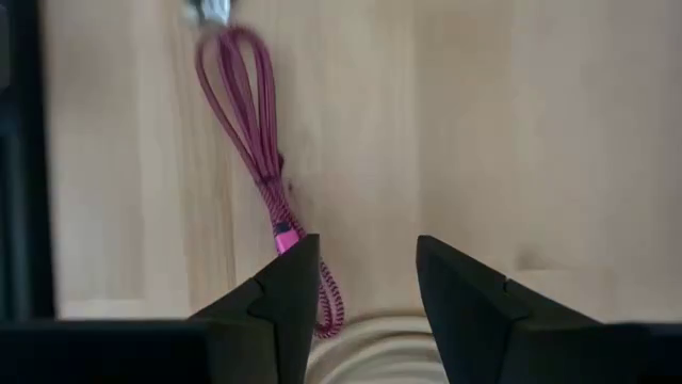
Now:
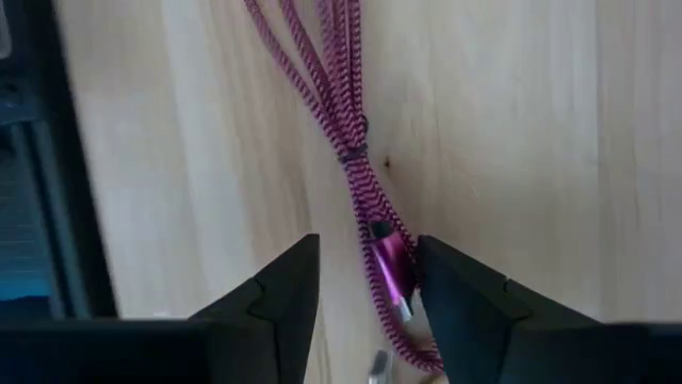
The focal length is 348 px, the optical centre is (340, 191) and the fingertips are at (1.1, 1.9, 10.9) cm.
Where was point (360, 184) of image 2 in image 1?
[272, 200]
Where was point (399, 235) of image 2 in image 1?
[295, 232]
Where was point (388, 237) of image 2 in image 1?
[286, 233]
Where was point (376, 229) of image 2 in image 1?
[278, 229]
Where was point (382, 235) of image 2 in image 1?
[282, 232]
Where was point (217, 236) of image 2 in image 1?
[158, 236]
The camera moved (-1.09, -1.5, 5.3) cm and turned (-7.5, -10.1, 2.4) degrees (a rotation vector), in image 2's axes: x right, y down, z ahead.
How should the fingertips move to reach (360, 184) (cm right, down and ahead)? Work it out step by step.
In image 1: (272, 200)
Lens distortion: small
Without the rotation = (272, 200) rotated by (7.5, 10.1, -2.4) degrees = (334, 156)
Shift in y = 156 - 184 = -28 px
Pixels from centre = 156 - 191 = -35 px
Depth = (focal length * move down - pixels from centre * move ahead) / shift = (348 * (-1.5) - (-35) * 5.3) / (-28) = (-522 - (-185.5)) / (-28) = -336.5 / (-28) = 12.0 cm
Right of the camera = (x - centre x) * depth / focal length = (360 - 340) * 12.0 / 348 = 0.7 cm
Down from the camera = (y - centre y) * depth / focal length = (184 - 191) * 12.0 / 348 = -0.2 cm
From the fingertips = (right, down, depth) - fingertips = (0.7, -0.2, 12.0) - (1.1, 1.9, 10.9) = (-0.4, -2.1, 1.1) cm
Between the fingers? no
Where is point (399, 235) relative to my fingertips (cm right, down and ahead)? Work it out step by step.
In image 1: (295, 232)
Lens distortion: small
Without the rotation = (295, 232) rotated by (7.5, 10.1, -2.4) degrees = (358, 187)
Shift in y = 187 - 235 = -48 px
Pixels from centre = 187 - 191 = -4 px
Depth = (focal length * move down - pixels from centre * move ahead) / shift = (348 * (-1.5) - (-4) * 5.3) / (-48) = (-522 - (-21.2)) / (-48) = -500.8 / (-48) = 10.4 cm
Right of the camera = (x - centre x) * depth / focal length = (399 - 340) * 10.4 / 348 = 1.8 cm
Down from the camera = (y - centre y) * depth / focal length = (235 - 191) * 10.4 / 348 = 1.3 cm
From the fingertips = (right, down, depth) - fingertips = (1.8, 1.3, 10.4) - (1.1, 1.9, 10.9) = (0.7, -0.6, -0.5) cm
Between the fingers? yes
